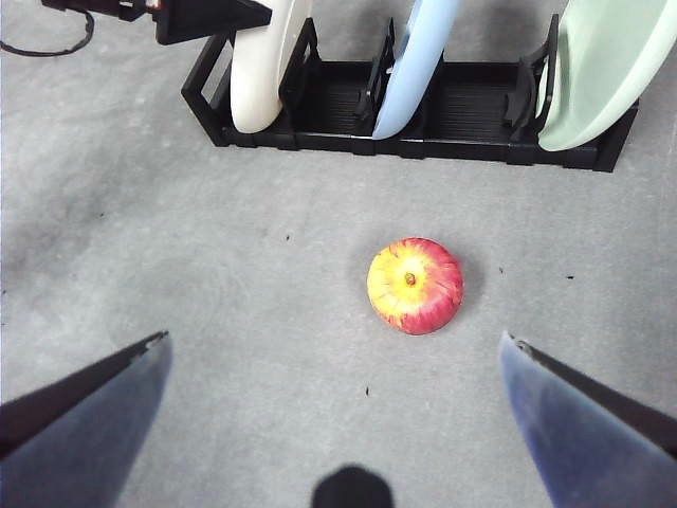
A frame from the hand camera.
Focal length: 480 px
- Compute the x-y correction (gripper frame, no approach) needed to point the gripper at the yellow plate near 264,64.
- 65mm left / 75mm up.
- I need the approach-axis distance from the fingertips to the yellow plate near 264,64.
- 299mm forward.
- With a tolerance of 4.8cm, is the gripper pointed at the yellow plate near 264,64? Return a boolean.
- False
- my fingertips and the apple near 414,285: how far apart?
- 216mm.
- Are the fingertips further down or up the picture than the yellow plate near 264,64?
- Down.
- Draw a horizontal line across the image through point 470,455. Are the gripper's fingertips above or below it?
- Above.
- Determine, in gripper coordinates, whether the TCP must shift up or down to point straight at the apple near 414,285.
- Down.
